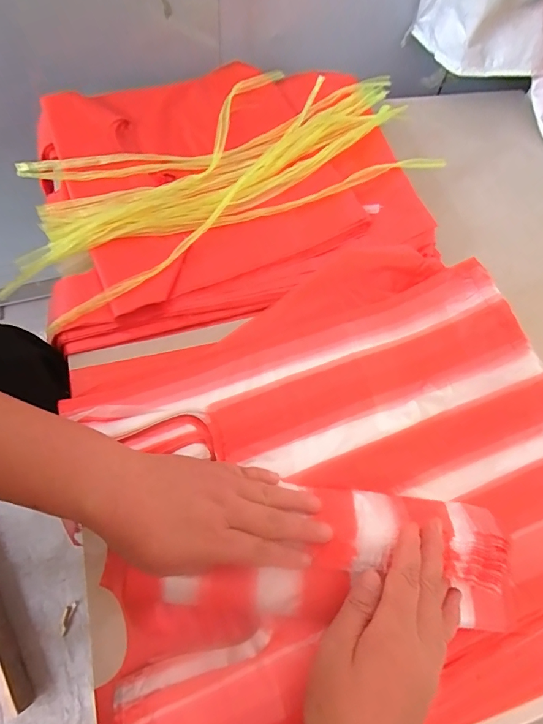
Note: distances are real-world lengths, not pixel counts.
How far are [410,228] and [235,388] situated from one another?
0.344m

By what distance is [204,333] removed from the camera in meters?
0.443

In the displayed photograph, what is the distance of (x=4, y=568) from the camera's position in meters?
0.695

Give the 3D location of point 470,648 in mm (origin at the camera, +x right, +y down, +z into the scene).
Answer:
(166, 239, 318)

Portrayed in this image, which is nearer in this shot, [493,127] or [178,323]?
[178,323]

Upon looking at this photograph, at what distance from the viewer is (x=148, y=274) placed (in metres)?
0.430

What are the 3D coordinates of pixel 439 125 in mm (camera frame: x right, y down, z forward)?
(292, -412, 662)

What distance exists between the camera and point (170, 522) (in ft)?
0.887

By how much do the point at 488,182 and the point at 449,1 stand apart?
0.278m

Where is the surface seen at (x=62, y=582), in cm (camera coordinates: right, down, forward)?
(-38.4, 40.7, 70.1)

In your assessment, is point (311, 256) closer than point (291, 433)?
No

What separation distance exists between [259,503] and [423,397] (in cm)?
19.9

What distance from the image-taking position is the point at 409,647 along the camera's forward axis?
24.2 centimetres

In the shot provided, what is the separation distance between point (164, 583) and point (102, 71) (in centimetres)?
69.9

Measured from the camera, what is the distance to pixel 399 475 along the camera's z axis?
364 mm

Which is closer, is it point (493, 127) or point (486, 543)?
point (486, 543)

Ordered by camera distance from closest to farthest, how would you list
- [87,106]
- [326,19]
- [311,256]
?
[311,256] → [87,106] → [326,19]

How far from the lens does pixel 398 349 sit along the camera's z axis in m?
0.412

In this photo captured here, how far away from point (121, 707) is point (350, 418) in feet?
0.979

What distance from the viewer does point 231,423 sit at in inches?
14.59

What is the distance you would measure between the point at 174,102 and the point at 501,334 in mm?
532

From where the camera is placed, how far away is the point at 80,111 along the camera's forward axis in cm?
57.8

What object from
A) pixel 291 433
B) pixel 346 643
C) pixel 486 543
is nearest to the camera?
pixel 346 643
